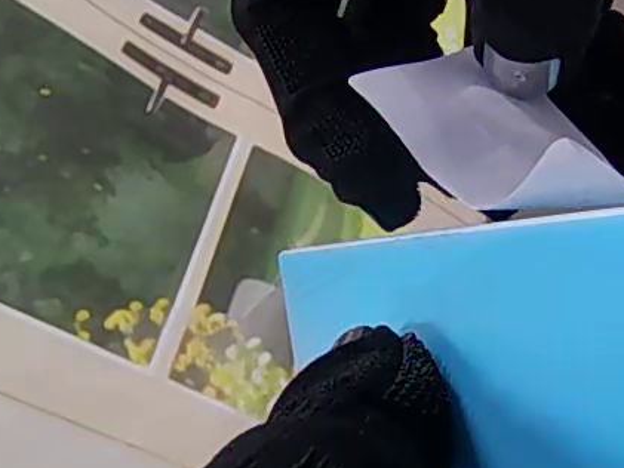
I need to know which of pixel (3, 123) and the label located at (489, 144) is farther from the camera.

pixel (3, 123)

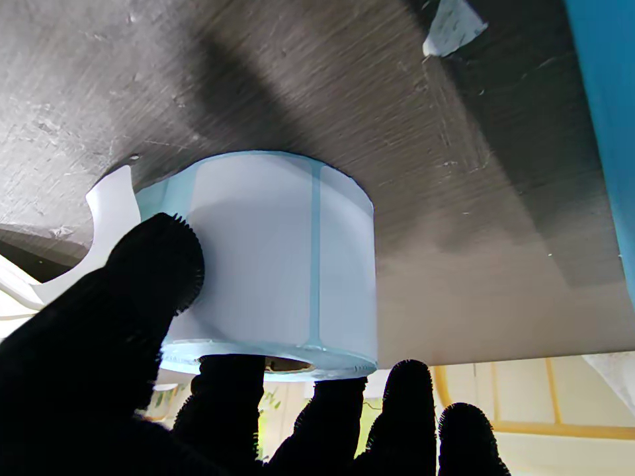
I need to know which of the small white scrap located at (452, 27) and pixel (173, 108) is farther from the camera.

pixel (173, 108)

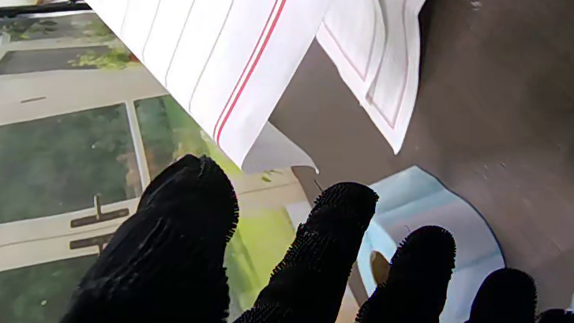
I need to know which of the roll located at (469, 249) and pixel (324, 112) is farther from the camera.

pixel (324, 112)

